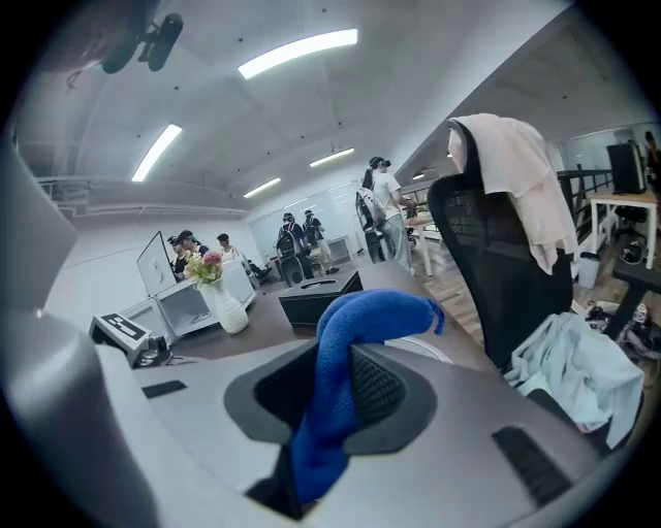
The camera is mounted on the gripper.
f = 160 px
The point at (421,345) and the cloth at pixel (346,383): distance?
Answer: 188 millimetres
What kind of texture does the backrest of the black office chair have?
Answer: A fine mesh texture
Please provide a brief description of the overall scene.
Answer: The photo shows an indoor office or workshop space with a pale ceiling and bright strip lights, seen through a wide-angle lens. In the foreground, the jaws of a gripper are around a soft blue item above a desk, with a black office chair draped with garments to the right. Several people stand in the background, some of them wearing headsets and backpacks.
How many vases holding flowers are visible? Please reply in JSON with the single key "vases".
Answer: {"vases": 1}
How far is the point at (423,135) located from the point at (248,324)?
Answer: 3876 millimetres
